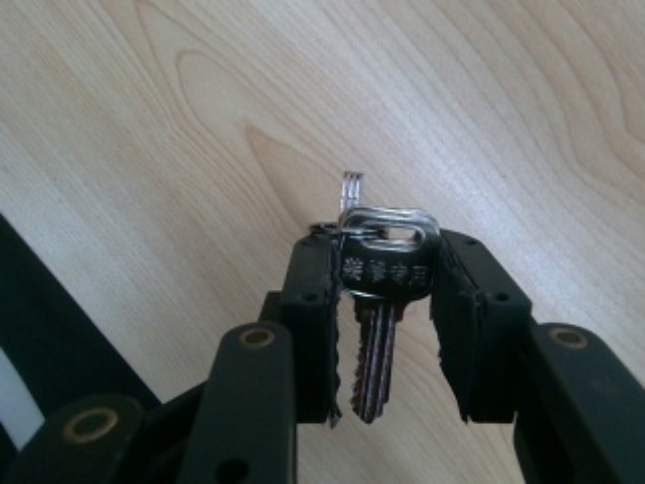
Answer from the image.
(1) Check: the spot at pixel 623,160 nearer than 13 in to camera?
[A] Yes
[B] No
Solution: A
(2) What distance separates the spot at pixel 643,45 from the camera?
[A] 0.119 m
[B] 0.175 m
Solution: B
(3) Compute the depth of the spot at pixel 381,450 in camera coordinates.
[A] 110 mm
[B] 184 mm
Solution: B
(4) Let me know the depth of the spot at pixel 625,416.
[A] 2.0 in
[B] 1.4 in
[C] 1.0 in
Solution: A
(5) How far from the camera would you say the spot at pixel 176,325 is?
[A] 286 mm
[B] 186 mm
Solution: B
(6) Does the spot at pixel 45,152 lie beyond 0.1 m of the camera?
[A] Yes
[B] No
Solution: A
